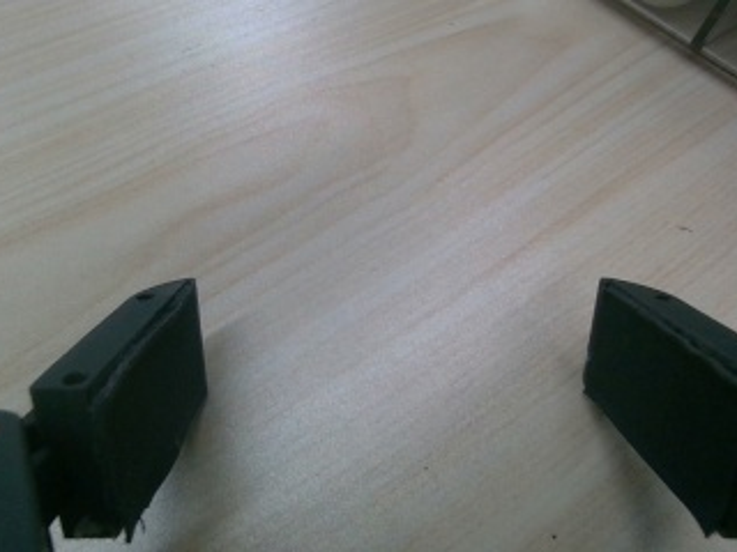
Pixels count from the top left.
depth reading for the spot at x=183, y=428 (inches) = 3
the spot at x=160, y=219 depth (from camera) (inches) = 5
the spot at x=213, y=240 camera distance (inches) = 5
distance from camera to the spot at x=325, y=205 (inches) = 5
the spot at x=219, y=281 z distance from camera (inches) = 5
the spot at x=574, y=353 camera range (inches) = 4
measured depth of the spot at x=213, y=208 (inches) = 5
